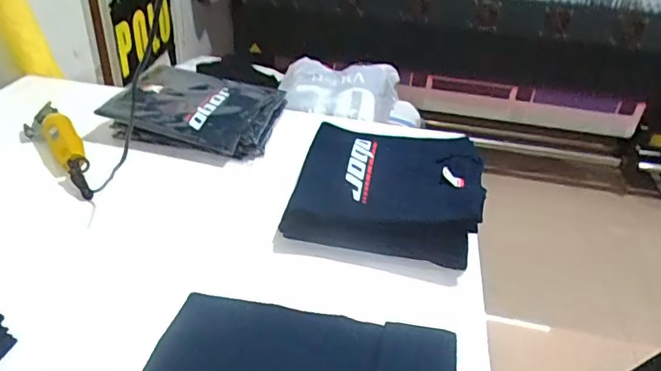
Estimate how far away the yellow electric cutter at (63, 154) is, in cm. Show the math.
Edge pixels: (24, 123), (92, 197)
Physical size across the view: about 20.8 cm
Size in the image = sqrt((92 - 24)^2 + (197 - 123)^2) = 100 px
Focal length: about 510 px
Distance from the camera = focal length * physical size / size in the image = 510 * 20.8 / 100 = 106.1 cm
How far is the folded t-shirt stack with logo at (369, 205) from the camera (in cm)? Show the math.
Edge pixels: (299, 173), (483, 207)
Physical size across the view: about 35.9 cm
Size in the image = sqrt((483 - 299)^2 + (207 - 173)^2) = 187 px
Distance from the camera = focal length * physical size / size in the image = 510 * 35.9 / 187 = 97.9 cm
